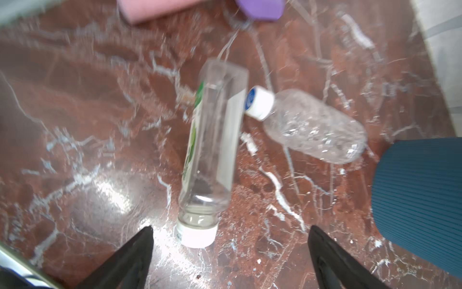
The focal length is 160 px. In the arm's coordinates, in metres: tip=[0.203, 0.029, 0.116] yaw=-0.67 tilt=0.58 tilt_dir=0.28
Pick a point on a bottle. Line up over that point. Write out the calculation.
Bottle: at (207, 177)
Where the gripper would land: (210, 205)
Error right in the picture ≈ -0.003 m
Error up in the picture ≈ 0.023 m
Picture right, in the arm's axes = (cos(yaw), sin(yaw)) = (cos(-0.67), sin(-0.67)) = (0.784, -0.621)
Picture up, in the arm's axes = (-sin(yaw), cos(yaw)) = (0.621, 0.784)
Move = error right × picture right + error up × picture up = -0.003 × (0.784, -0.621) + 0.023 × (0.621, 0.784) = (0.012, 0.020) m
New position = tip + move = (0.203, 0.029) + (0.012, 0.020) = (0.215, 0.049) m
Distance to move = √(0.012² + 0.020²) = 0.023 m
Lined up before the move (within 0.02 m)? 0.023 ≥ 0.02, so no
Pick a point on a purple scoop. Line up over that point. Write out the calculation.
Purple scoop: at (259, 9)
Where the gripper would land: (210, 205)
Error right in the picture ≈ 0.071 m
Error up in the picture ≈ 0.204 m
Picture right, in the arm's axes = (cos(yaw), sin(yaw)) = (cos(-0.67), sin(-0.67)) = (0.784, -0.621)
Picture up, in the arm's axes = (-sin(yaw), cos(yaw)) = (0.621, 0.784)
Move = error right × picture right + error up × picture up = 0.071 × (0.784, -0.621) + 0.204 × (0.621, 0.784) = (0.182, 0.116) m
New position = tip + move = (0.203, 0.029) + (0.182, 0.116) = (0.385, 0.145) m
Distance to move = √(0.182² + 0.116²) = 0.216 m
Lined up before the move (within 0.02 m)? 0.216 ≥ 0.02, so no
